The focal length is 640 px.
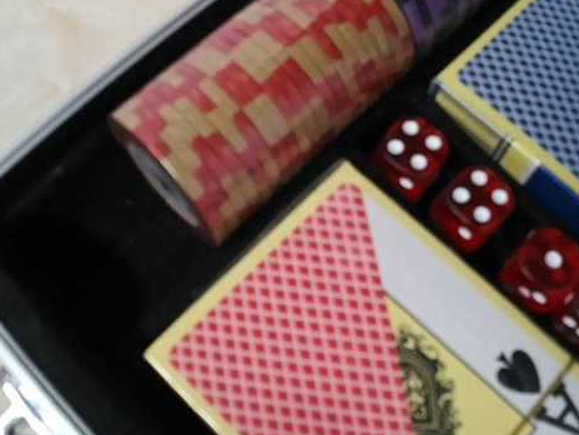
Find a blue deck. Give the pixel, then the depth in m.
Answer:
(550,91), 0.156 m

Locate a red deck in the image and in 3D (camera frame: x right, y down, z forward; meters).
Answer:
[338, 391], at (0.010, 0.036, 0.128)

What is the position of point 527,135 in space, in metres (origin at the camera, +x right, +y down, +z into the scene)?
(0.059, -0.020, 0.151)

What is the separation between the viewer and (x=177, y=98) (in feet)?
0.441

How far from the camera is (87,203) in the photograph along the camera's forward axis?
152 mm

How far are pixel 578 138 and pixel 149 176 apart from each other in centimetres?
10.7

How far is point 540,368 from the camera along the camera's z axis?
0.129 metres

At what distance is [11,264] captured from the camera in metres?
0.134

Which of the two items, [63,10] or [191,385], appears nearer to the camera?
[191,385]

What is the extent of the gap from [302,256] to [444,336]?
1.40 inches

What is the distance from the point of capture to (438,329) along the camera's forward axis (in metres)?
0.133

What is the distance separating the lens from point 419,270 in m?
0.138

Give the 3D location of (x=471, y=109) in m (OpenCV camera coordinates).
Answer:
(0.045, -0.027, 0.154)

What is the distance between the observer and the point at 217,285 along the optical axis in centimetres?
13.8

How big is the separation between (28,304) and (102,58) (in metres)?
0.092

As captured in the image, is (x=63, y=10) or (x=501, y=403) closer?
(x=501, y=403)

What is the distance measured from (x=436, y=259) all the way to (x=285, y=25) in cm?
6.3

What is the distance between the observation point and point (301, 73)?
0.139 metres
